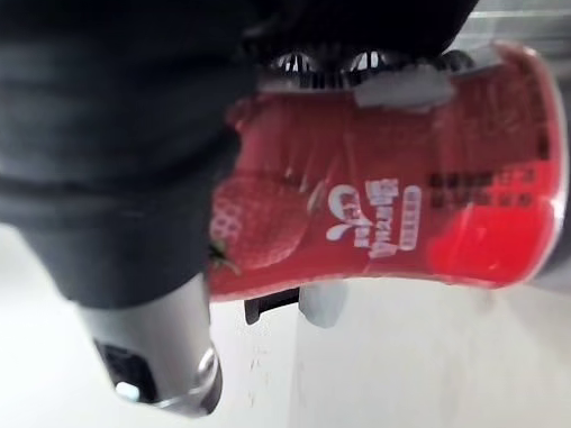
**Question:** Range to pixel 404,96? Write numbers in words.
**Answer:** Three inches.

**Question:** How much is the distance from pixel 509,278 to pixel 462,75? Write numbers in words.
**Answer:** Two inches.

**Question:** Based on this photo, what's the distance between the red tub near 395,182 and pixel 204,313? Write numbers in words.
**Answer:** Two inches.

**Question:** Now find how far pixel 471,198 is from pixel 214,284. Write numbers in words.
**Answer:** Three inches.

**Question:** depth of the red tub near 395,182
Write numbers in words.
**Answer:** Three inches.

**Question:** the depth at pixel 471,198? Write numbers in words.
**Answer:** Three inches.

